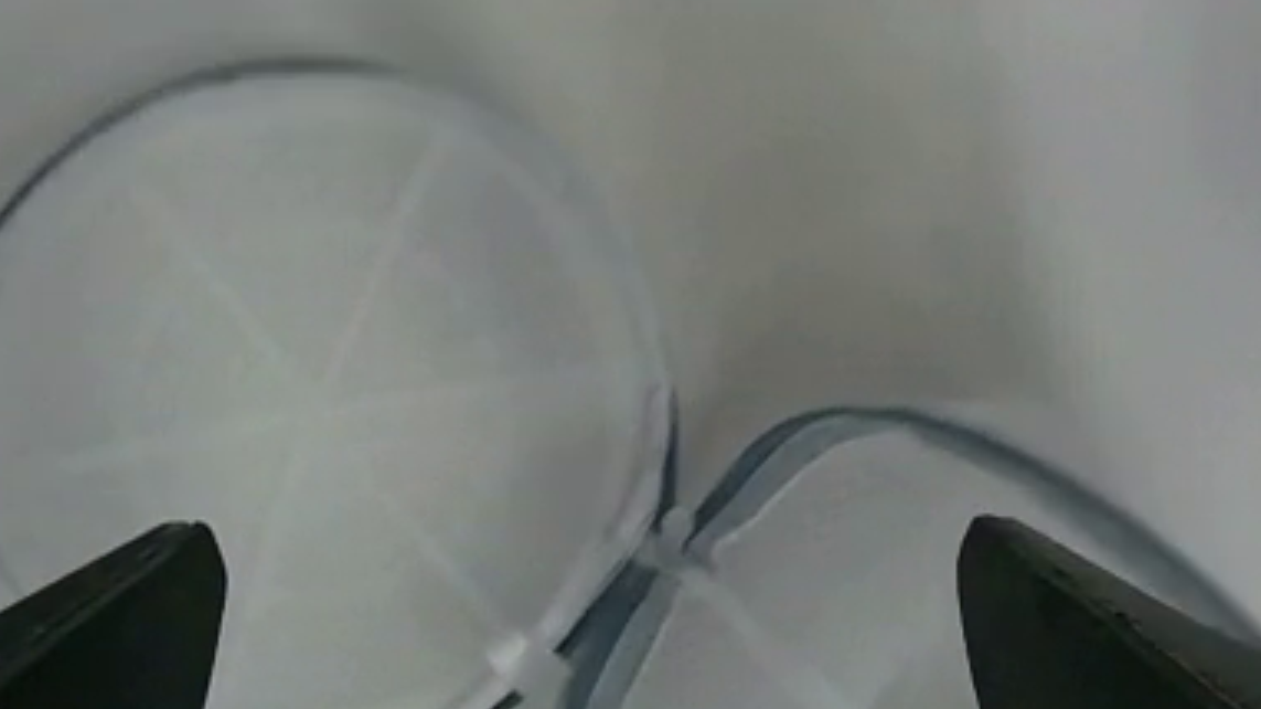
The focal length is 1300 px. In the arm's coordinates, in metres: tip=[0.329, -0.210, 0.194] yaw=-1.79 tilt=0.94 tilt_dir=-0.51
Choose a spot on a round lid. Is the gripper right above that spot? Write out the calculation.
Round lid: at (312, 309)
Where the gripper would land: (342, 477)
Gap right in the picture ≈ -0.007 m
Gap up in the picture ≈ 0.039 m
Picture right, in the arm's axes = (cos(yaw), sin(yaw)) = (cos(-1.79), sin(-1.79)) = (-0.217, -0.976)
Picture up, in the arm's axes = (-sin(yaw), cos(yaw)) = (0.976, -0.217)
Move = gap right × picture right + gap up × picture up = -0.007 × (-0.217, -0.976) + 0.039 × (0.976, -0.217) = (0.040, -0.002) m
Target = tip + move = (0.329, -0.210) + (0.040, -0.002) = (0.369, -0.212) m
Length of the move = √(0.040² + (-0.002)²) = 0.040 m
Lined up (within 0.02 m)? 0.040 ≥ 0.02, so no
